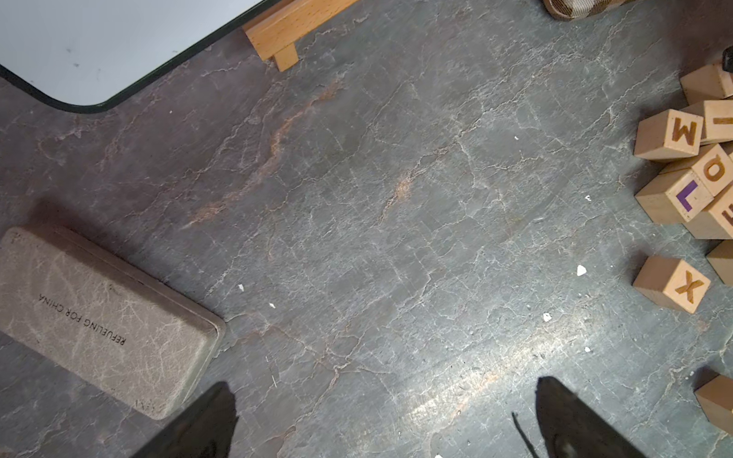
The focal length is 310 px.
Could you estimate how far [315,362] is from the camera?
10.37 inches

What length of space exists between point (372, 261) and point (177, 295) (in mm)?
160

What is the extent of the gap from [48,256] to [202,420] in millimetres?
240

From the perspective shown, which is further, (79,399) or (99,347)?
(79,399)

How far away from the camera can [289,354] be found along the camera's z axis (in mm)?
264

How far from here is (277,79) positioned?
269 mm

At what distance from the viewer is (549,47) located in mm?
264

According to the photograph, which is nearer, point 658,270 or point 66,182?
point 658,270

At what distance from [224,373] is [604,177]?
364 mm

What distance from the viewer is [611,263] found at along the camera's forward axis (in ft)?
0.852

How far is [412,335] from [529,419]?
4.79 inches

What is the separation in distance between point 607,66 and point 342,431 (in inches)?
14.98

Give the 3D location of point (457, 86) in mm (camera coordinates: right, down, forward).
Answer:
(82, -118, 265)

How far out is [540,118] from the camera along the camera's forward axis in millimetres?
263

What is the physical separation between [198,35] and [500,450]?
1.245 ft

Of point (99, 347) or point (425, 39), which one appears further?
point (425, 39)

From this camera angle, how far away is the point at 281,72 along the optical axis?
0.881 feet

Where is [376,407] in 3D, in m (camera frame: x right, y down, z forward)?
(0.010, 0.140, 0.262)

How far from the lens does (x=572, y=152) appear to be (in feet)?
0.859

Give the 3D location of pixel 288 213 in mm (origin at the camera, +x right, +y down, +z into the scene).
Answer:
(-65, -12, 266)

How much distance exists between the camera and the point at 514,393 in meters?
0.259
